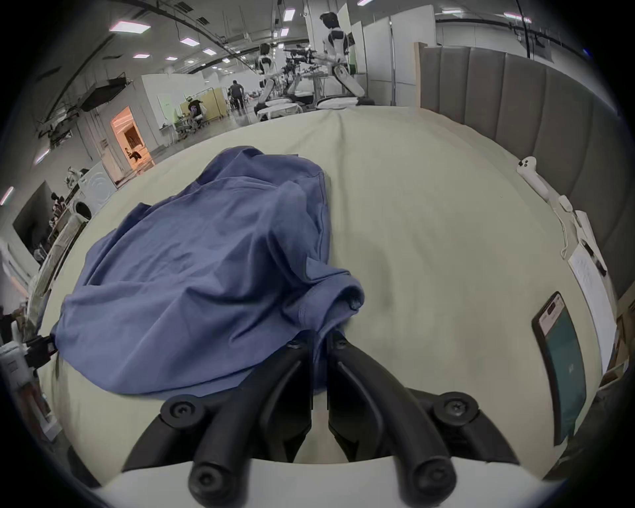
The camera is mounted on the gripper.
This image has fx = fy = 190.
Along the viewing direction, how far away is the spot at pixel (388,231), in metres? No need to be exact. approximately 0.17 m
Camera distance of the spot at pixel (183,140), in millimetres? approximately 4306 mm
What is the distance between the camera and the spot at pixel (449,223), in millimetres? approximately 165 mm
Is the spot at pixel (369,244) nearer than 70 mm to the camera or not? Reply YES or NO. NO
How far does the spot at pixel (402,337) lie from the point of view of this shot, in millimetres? approximately 110 mm
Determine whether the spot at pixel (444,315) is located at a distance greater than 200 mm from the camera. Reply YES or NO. NO
